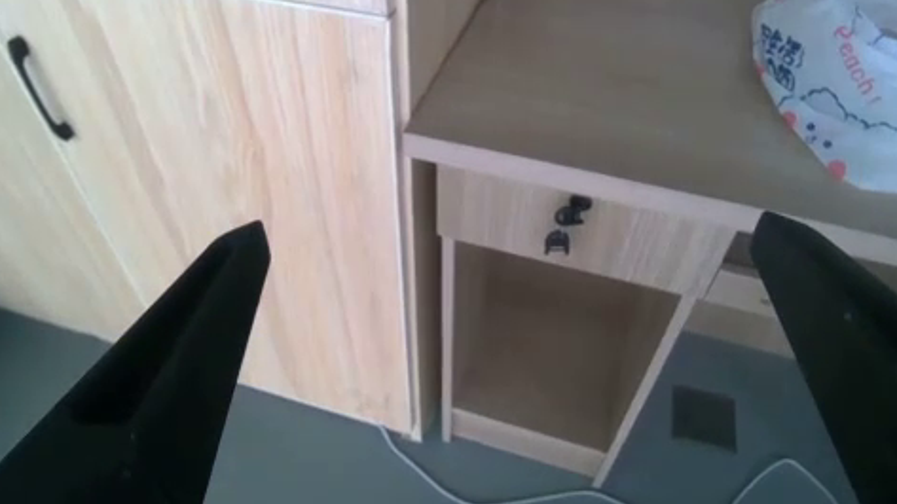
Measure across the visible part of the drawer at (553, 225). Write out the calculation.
Real span ≈ 26.5 cm
Endpoints: (439, 199), (718, 264)
Span in pixels = √((718 - 439)² + (264 - 199)²) = 286 px
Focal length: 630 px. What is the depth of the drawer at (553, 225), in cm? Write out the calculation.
Depth = focal length · real span / span in pixels = 630 · 26.5 / 286 = 58.4 cm
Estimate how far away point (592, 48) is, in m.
0.641
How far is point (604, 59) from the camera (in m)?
0.629
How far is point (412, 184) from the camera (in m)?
0.606
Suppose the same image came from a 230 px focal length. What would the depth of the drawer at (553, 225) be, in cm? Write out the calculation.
Depth = focal length · real span / span in pixels = 230 · 26.5 / 286 = 21.3 cm
